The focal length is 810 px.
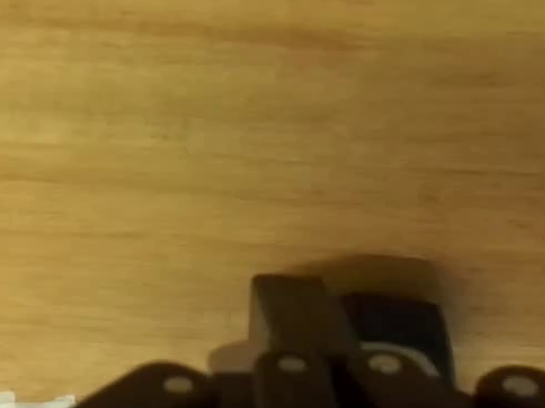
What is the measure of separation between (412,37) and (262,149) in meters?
0.054

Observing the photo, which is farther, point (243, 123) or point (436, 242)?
point (436, 242)

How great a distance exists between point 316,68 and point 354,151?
0.030 meters

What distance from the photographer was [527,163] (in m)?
0.269

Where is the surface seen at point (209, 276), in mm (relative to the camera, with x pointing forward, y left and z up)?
(277, 22, -25)

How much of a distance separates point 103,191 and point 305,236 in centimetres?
6.8

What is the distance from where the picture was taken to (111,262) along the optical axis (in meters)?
0.271

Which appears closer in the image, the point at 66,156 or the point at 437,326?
the point at 66,156

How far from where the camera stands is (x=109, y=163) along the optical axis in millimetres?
255

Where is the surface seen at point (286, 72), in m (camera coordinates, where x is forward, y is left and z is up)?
(0.248, -0.004, 0.039)

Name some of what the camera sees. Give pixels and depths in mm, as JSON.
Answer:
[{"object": "mouse", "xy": [400, 328], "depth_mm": 263}]

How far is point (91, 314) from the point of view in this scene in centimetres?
28.0

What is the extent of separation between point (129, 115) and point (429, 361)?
0.392 feet

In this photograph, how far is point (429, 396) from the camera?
12.4 cm

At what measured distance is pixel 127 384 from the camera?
11.9 cm

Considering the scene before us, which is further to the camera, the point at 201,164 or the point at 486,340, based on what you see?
the point at 486,340

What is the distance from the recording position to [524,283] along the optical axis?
290 mm

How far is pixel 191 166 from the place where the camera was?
0.848 feet
